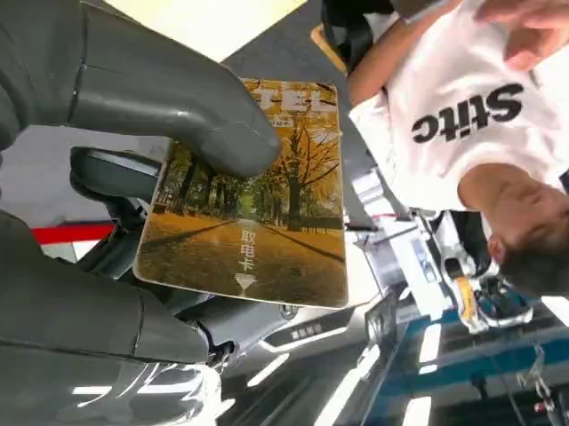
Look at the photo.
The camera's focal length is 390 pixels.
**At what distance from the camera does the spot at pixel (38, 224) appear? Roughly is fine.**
2.82 m

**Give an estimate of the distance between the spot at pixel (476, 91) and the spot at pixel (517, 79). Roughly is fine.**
0.07 m

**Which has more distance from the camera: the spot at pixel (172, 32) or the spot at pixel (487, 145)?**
the spot at pixel (487, 145)

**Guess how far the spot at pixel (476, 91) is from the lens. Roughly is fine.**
0.82 m

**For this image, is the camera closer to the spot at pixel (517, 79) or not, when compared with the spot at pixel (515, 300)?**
yes

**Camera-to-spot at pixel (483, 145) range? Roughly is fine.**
0.82 m

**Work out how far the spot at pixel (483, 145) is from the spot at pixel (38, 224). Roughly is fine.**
3.05 m

